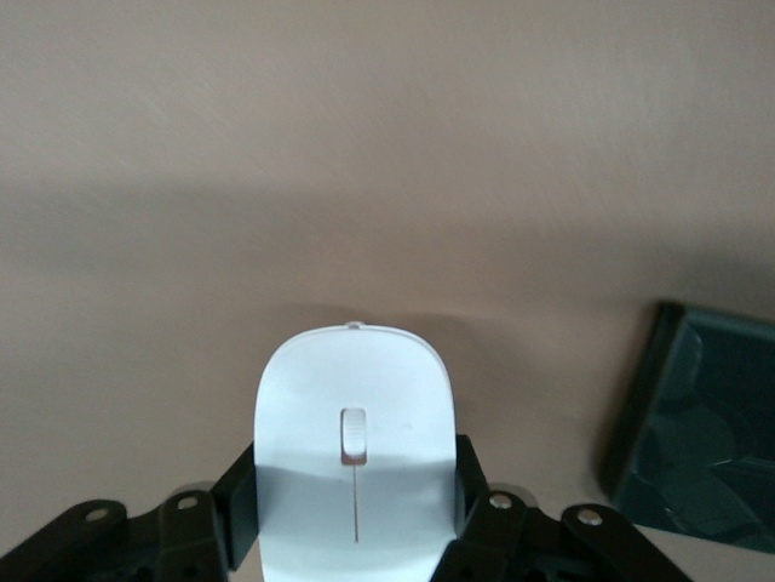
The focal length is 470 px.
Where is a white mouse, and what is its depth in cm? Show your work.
Position in the image: (354, 445)
Opposite edges: (254, 452), (454, 452)
Size in pixels = 454 − 254 = 200 px
Real size ≈ 5.4 cm
Depth = focal length × real size ÷ size in pixels = 470 × 5.4 ÷ 200 = 12.7 cm
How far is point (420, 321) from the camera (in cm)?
17.1
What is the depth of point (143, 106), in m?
0.158
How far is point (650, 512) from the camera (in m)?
0.170
